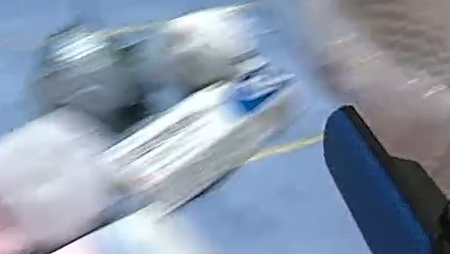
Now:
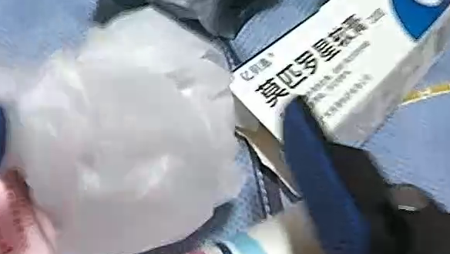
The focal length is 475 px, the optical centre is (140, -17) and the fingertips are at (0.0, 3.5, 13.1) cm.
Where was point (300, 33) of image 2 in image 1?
[157, 123]
